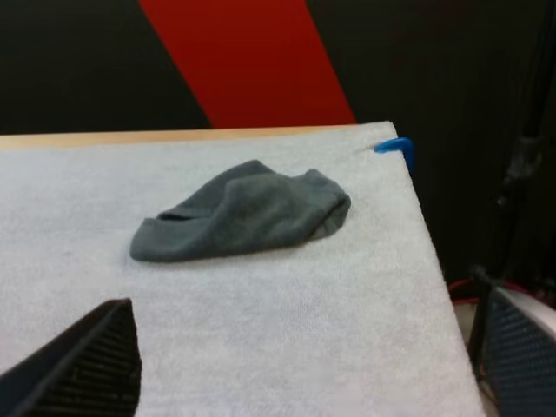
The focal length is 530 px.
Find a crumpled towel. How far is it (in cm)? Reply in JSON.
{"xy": [241, 211], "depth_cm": 57.6}
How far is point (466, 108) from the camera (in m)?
1.049
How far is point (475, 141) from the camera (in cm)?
109.6
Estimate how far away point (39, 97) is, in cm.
100.4
